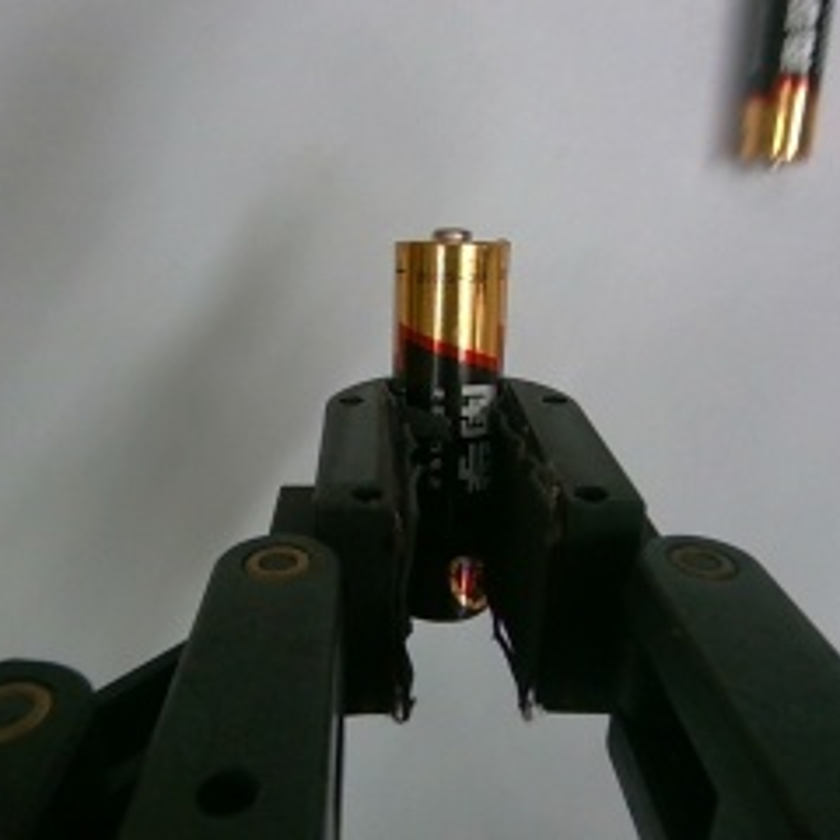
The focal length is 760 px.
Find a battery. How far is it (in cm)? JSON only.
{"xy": [778, 124], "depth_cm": 15.8}
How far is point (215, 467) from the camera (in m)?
0.177
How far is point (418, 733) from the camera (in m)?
0.197
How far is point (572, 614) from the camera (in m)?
0.072
